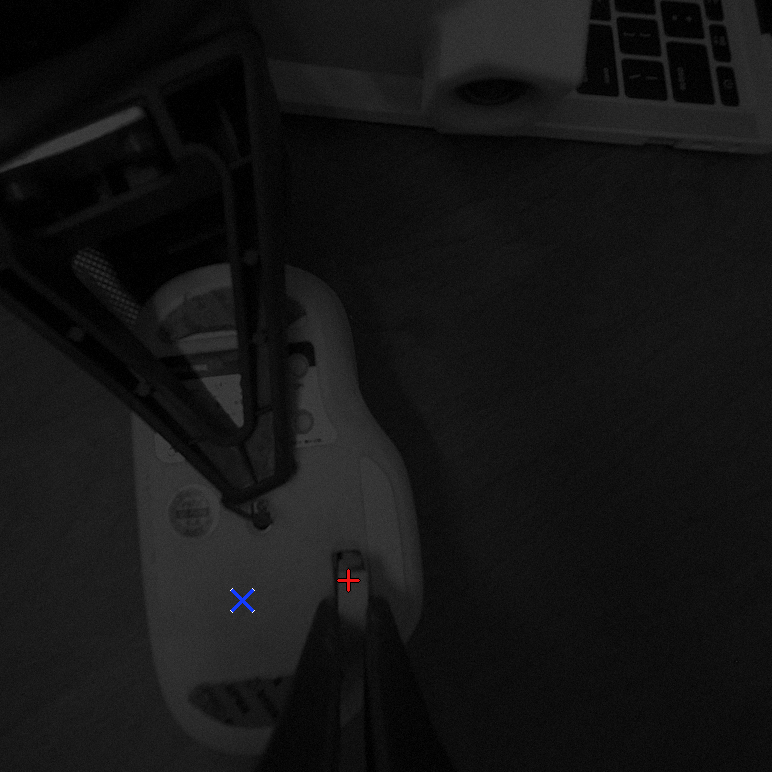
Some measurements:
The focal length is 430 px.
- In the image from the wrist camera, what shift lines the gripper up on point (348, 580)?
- 0.3cm left and 1.0cm up
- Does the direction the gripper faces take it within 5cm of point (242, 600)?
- yep
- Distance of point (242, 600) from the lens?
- 9.7cm
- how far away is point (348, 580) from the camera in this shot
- 9.3cm
